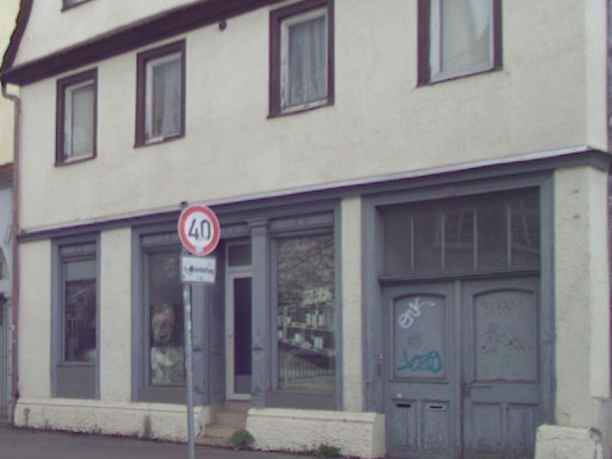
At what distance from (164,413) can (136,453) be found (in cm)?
164

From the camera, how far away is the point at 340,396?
13.1m

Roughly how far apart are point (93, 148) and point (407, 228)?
5.73 meters

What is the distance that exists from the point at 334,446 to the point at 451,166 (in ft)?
12.5

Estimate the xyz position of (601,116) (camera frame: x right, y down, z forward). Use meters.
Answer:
(3.25, -1.21, 12.14)

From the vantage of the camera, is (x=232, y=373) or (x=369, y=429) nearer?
(x=369, y=429)

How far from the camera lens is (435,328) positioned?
42.0ft

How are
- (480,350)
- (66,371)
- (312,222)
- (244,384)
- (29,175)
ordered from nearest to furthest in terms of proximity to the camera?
(480,350), (312,222), (244,384), (66,371), (29,175)

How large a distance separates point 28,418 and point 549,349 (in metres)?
9.01

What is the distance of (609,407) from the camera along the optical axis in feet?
37.5

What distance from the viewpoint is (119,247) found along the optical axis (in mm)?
15519

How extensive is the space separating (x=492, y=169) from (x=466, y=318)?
1.80 metres

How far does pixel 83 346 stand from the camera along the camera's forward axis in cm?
1599

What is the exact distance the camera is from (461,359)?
41.1 ft

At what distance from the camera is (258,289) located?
46.0 feet

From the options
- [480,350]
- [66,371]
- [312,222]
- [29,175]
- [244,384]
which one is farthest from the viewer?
[29,175]

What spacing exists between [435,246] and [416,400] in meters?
2.86

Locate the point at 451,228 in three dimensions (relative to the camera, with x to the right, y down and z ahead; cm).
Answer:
(210, 1, 1526)

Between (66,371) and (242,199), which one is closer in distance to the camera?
(242,199)

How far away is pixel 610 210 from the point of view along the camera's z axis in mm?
12157

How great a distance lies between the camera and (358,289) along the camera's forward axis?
13.2 metres

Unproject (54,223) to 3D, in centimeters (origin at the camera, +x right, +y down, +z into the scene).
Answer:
(-447, -17, 1649)

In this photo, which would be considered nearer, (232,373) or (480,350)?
(480,350)
